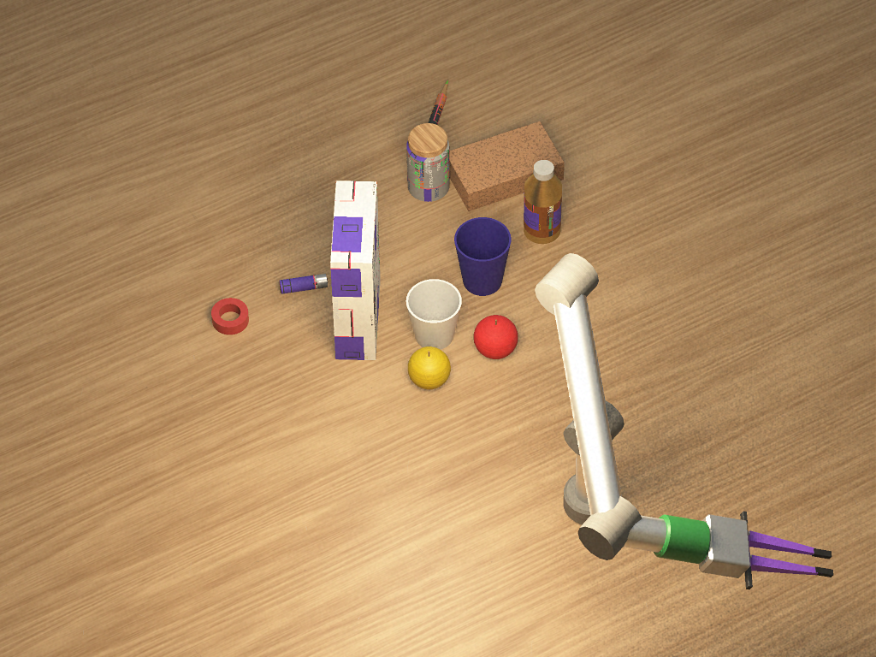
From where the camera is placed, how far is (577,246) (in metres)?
5.04

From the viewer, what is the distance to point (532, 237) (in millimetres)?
5043

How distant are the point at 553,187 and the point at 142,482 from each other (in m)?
0.75

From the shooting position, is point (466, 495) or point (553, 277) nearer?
point (553, 277)

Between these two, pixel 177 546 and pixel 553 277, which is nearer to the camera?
pixel 553 277

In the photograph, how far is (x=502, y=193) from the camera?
16.695ft

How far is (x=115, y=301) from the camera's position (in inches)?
196.41

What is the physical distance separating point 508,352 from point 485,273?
0.422 feet

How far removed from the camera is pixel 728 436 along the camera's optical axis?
4.83m

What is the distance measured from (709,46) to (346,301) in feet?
2.76

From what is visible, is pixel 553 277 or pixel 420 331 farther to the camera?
pixel 420 331

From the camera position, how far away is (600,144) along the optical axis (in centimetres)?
516.9

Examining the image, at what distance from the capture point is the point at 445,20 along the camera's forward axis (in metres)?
5.33

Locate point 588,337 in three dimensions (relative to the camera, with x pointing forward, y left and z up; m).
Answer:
(4.382, -0.196, -0.012)

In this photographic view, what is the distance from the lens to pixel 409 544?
472.0 cm

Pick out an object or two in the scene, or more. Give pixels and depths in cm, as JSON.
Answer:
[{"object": "cup", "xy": [482, 254], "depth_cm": 500.4}]

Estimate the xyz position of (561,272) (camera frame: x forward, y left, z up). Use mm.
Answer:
(4390, -162, 73)

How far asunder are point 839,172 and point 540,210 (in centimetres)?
48.8
